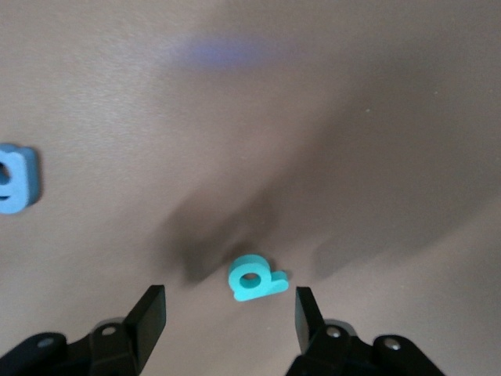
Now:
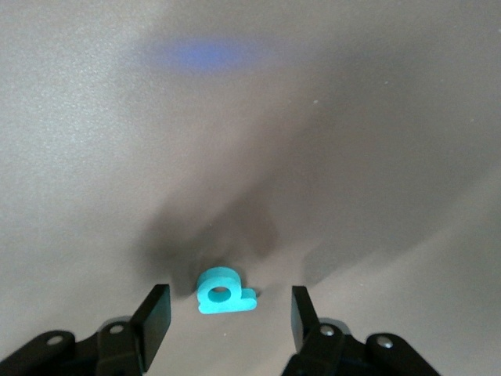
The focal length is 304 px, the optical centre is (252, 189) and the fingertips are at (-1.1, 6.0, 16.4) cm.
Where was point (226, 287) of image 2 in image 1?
[256, 273]
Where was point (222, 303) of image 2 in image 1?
[255, 289]
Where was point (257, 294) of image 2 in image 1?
[289, 275]
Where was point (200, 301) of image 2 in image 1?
[232, 289]
